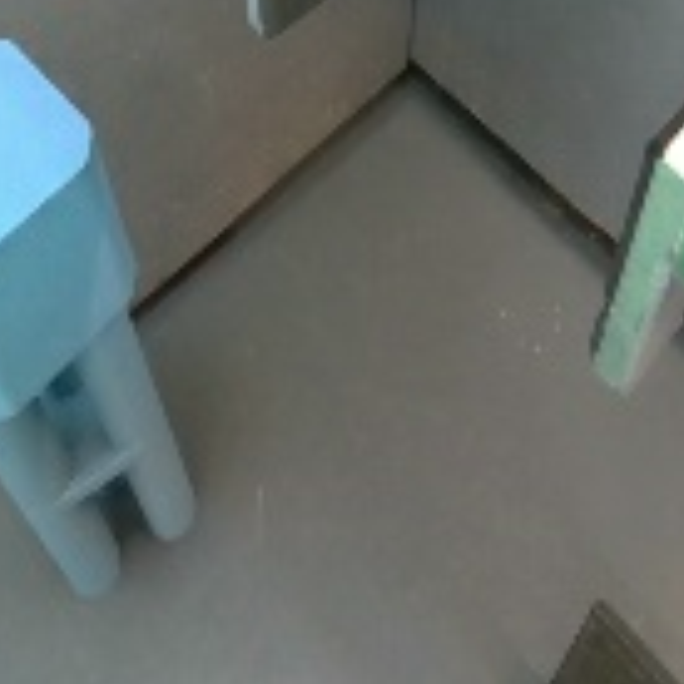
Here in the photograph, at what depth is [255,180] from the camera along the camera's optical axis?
14.42 inches

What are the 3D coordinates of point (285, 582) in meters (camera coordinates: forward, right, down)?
(0.296, -0.021, 0.067)

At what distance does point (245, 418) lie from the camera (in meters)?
0.327

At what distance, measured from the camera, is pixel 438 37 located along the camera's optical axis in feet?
1.293

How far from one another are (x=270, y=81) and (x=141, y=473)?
162mm

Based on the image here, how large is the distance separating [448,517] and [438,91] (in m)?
0.182

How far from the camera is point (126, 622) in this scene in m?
0.293

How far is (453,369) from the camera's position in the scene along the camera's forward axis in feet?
1.086

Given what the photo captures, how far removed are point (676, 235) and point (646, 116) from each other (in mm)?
249

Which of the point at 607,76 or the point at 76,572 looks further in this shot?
the point at 607,76

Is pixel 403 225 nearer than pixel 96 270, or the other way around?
pixel 96 270

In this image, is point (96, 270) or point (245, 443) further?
point (245, 443)

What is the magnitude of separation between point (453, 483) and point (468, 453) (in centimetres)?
1.2

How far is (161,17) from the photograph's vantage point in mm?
341

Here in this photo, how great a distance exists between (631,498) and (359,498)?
10.7 centimetres

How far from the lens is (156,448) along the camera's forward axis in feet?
0.885

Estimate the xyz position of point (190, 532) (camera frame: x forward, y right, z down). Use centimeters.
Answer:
(30.7, -5.8, 5.5)

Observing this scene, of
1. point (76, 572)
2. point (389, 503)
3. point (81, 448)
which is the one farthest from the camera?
point (389, 503)

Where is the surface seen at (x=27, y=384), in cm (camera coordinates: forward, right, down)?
(20.3, -8.0, 0.8)

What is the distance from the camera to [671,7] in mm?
327

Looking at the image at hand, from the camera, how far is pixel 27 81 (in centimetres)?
19.9

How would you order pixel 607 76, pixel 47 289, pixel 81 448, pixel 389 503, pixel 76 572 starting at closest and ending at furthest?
pixel 47 289 → pixel 81 448 → pixel 76 572 → pixel 389 503 → pixel 607 76

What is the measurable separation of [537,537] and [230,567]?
0.117 meters
